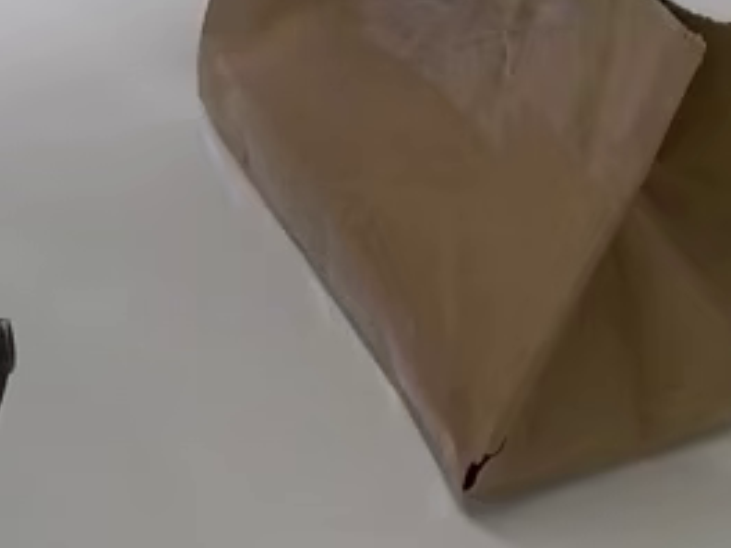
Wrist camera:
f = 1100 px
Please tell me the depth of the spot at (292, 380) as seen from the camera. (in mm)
296
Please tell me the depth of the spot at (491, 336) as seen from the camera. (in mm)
257
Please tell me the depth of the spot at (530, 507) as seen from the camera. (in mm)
271
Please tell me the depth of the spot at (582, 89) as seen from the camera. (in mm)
236
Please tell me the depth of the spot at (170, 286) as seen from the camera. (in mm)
320
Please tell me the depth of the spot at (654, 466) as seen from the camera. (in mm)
285
